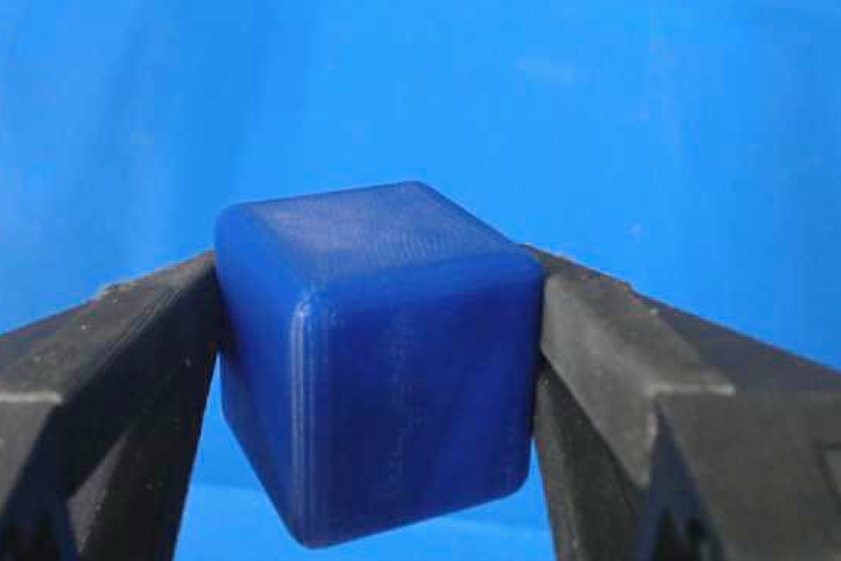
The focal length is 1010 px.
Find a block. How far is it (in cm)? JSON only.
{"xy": [374, 359], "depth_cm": 12.4}
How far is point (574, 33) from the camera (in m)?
0.487
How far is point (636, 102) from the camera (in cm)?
47.3
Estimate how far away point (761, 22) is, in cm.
49.8
